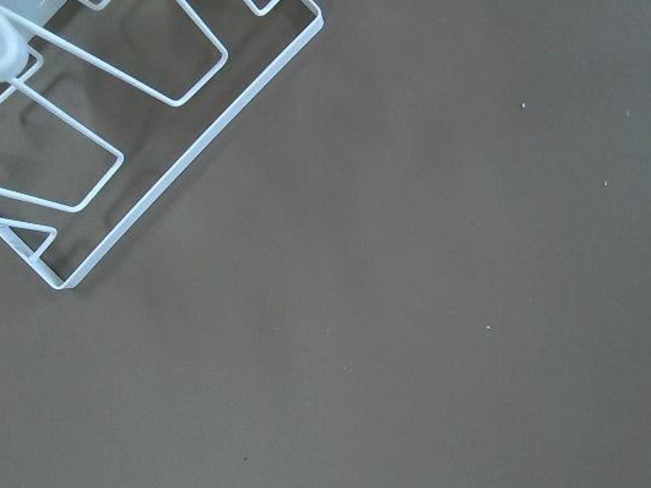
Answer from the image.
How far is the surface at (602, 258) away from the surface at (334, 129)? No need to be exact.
About 18 centimeters

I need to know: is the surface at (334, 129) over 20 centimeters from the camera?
Yes

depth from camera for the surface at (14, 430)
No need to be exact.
About 36 centimeters

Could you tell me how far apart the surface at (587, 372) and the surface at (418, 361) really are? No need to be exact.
About 10 centimeters

